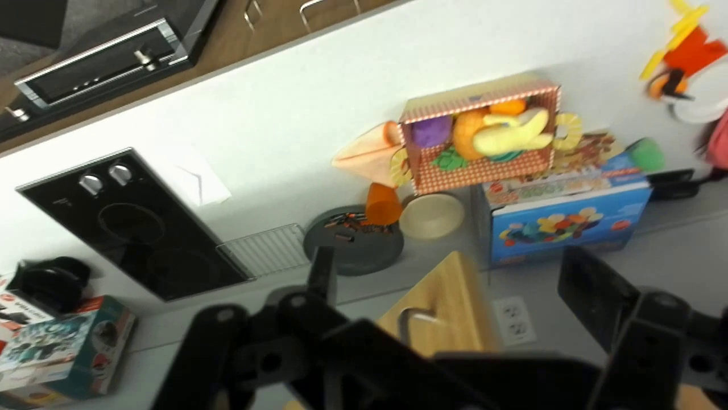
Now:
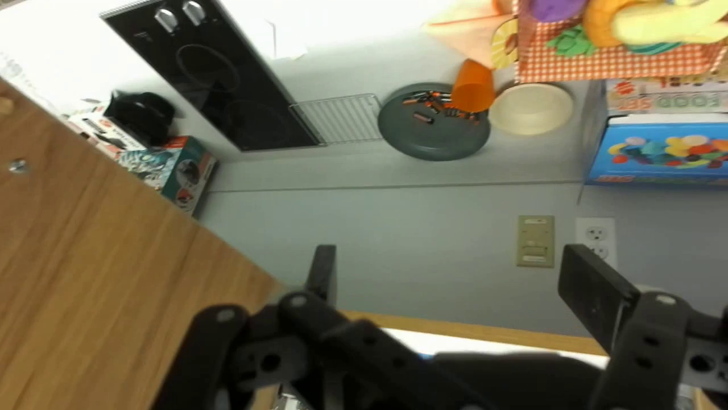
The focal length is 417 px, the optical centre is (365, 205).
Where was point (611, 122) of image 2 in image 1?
[494, 214]
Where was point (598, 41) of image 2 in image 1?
[467, 156]
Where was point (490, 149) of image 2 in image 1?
[407, 256]
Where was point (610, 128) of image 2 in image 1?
[495, 218]
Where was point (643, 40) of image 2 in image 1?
[497, 151]
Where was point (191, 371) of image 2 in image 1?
on the gripper
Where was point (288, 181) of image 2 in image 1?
hidden
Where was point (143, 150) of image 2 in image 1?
[50, 320]
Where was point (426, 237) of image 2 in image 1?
hidden
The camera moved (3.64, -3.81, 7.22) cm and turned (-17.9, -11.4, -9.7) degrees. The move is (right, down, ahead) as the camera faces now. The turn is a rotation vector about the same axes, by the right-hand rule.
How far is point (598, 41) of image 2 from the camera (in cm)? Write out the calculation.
Match in image 1: (467, 156)
Lens distortion: small
Without the rotation = (467, 156) rotated by (17.9, 11.4, 9.7) degrees = (595, 34)
Shift in y = 34 - 41 = -7 px, too small to triangulate
Depth ≈ 60.2 cm
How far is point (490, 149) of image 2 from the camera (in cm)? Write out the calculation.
Match in image 1: (407, 256)
Lens distortion: small
Without the rotation = (407, 256) rotated by (17.9, 11.4, 9.7) degrees = (496, 138)
Shift in y = 138 - 149 = -11 px
Pixels from centre = 138 - 205 = -67 px
Depth = (focal length × move down - pixels from centre × move ahead) / shift = (417 × (-3.81) - (-67) × 7.22) / (-11) = (-1588.77 - (-483.74)) / (-11) = -1105.03 / (-11) = 100.5 cm
